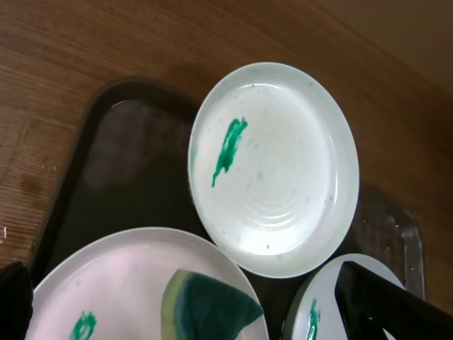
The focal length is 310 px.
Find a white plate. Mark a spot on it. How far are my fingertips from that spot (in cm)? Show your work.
Where the fingertips would meet: pixel (181, 279), depth ≈ 9.5 cm
White plate: pixel (275, 206), depth ≈ 28.7 cm
Ahead = object depth - fingertip depth = 28.7 - 9.5 = 19.2 cm
Right of the fingertips ≈ 8.6 cm
Down from the fingertips ≈ -0.1 cm
Straight-line distance = √(ahead² + right² + down²) = √(19.2² + 8.6² + (-0.1)²) = 21.0 cm
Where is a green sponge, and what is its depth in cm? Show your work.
Position in the image: (208, 310)
Edges: (161, 304), (258, 304)
Size in the image = 258 - 161 = 97 px
Actual size ≈ 7.1 cm
Distance = focal length × actual size / size in the image = 310 × 7.1 / 97 = 22.7 cm
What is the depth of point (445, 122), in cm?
50.3
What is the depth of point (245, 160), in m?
0.276
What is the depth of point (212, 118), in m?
0.254
